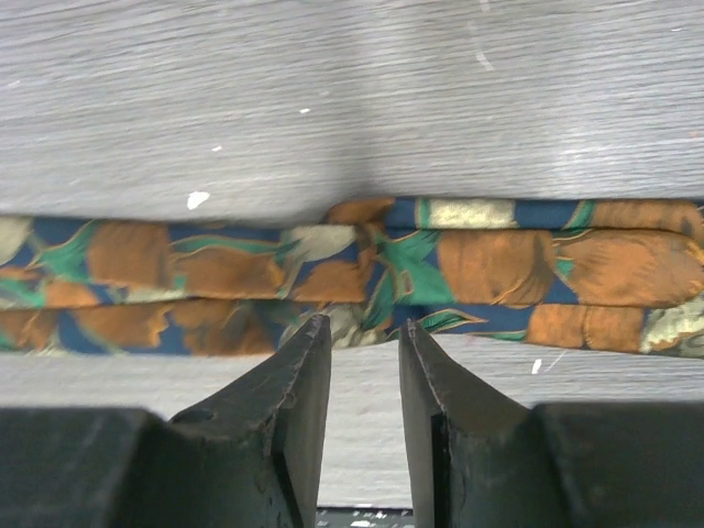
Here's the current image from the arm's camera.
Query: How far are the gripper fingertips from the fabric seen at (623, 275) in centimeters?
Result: The fabric seen at (623, 275) is 12.3 cm away.
